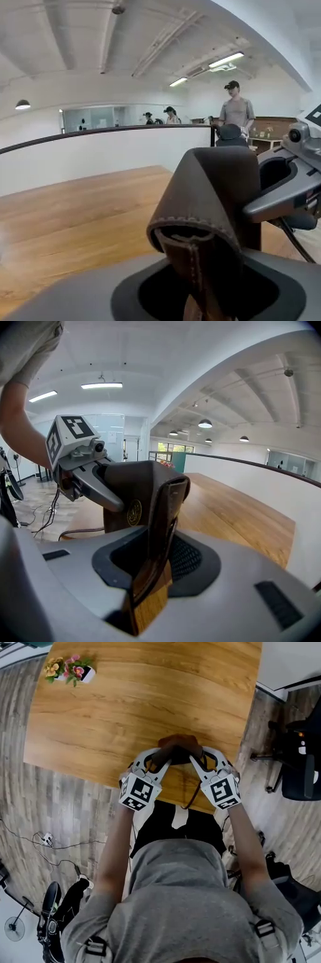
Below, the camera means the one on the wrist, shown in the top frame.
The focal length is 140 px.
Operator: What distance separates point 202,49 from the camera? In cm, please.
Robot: Estimated at 359.5 centimetres.
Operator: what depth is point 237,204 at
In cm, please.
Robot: Roughly 12.1 centimetres from the viewpoint.
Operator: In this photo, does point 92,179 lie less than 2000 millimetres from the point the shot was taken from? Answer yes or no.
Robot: yes
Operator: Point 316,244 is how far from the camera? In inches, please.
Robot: About 25.5 inches.
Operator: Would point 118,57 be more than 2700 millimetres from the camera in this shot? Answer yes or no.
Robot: yes
